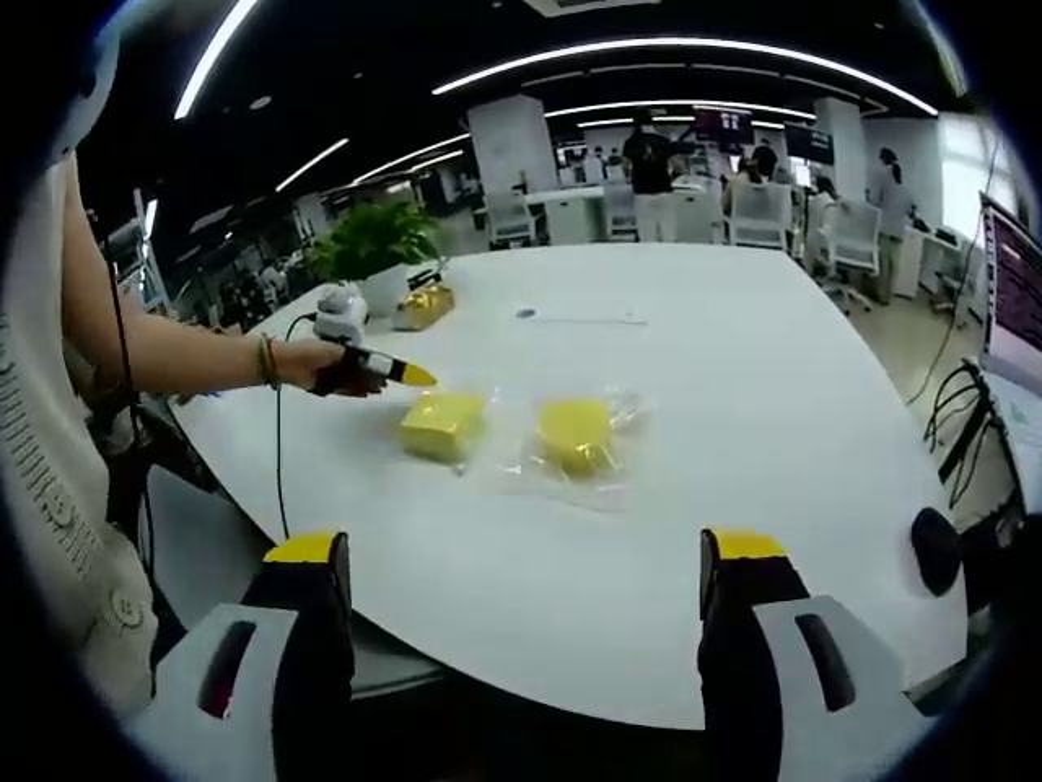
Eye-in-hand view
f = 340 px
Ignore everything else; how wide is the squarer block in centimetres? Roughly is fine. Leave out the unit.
11
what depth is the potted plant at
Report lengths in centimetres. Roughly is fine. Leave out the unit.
77
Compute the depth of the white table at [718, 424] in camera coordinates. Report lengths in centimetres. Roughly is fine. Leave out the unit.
35
